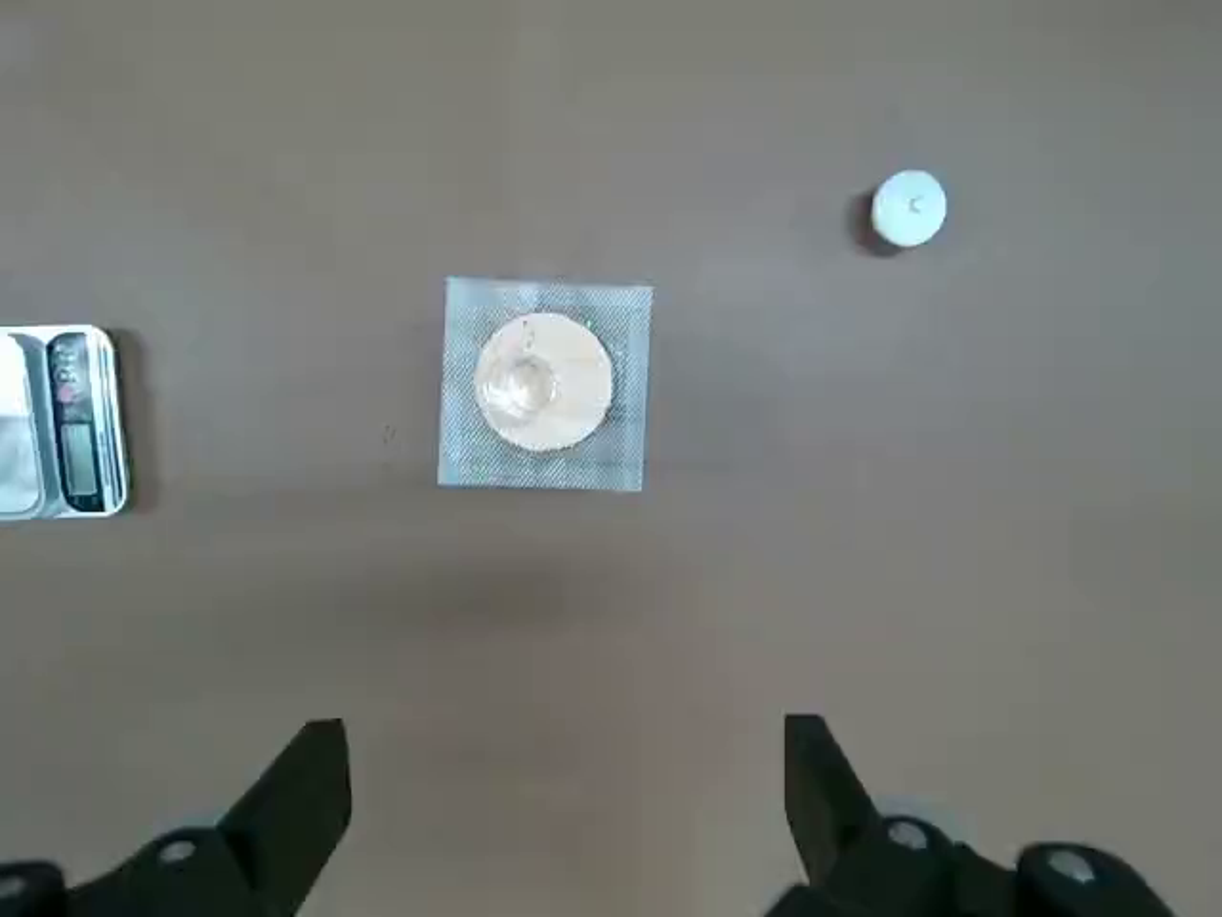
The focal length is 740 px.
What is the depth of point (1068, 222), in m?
0.55
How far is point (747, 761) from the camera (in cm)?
60.0
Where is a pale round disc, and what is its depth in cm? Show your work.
Location: (545, 383)
Edges: (474, 383), (611, 383)
Size in pixels = 611 - 474 = 137 px
Physical size ≈ 8.3 cm
Depth = focal length · physical size / size in pixels = 740 · 8.3 / 137 = 44.8 cm
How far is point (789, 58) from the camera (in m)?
0.54
